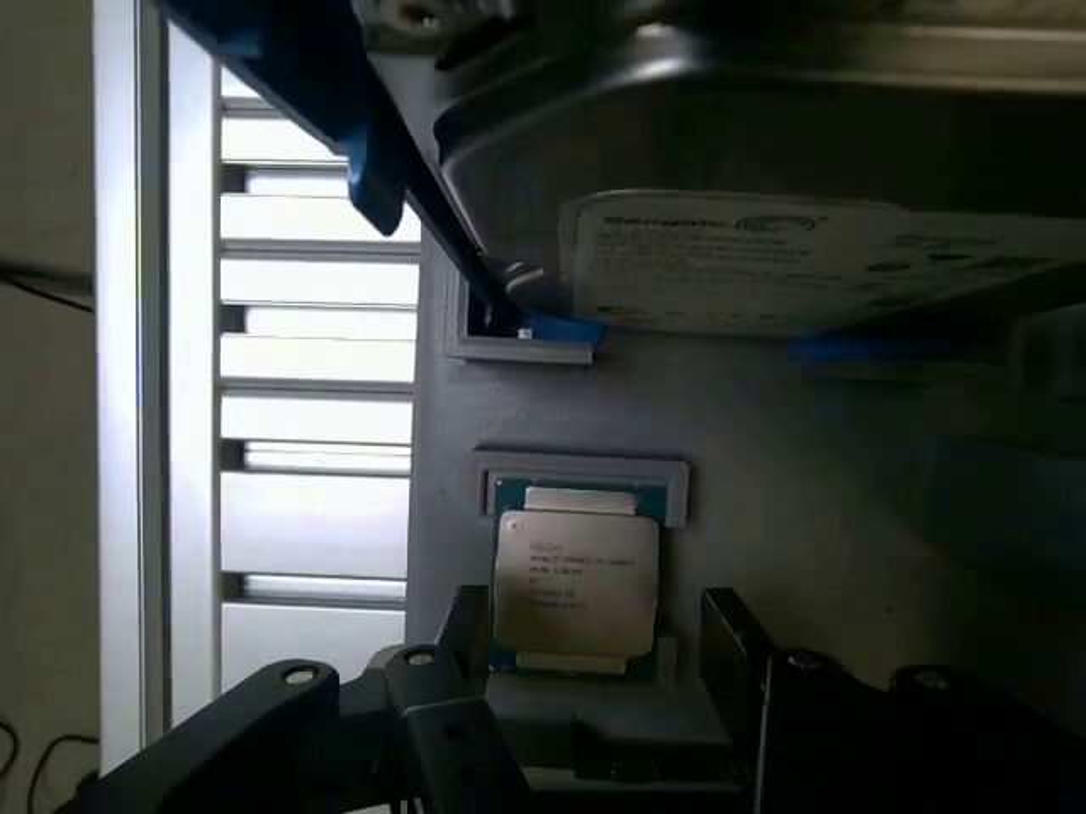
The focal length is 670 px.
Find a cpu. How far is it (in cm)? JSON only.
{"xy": [576, 579], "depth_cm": 17.3}
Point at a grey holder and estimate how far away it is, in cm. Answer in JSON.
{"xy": [677, 490], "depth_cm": 17.4}
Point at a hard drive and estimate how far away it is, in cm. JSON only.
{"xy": [798, 263], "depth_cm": 8.6}
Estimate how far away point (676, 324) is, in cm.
15.8
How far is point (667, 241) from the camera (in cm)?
7.8
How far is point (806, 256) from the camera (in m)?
0.08
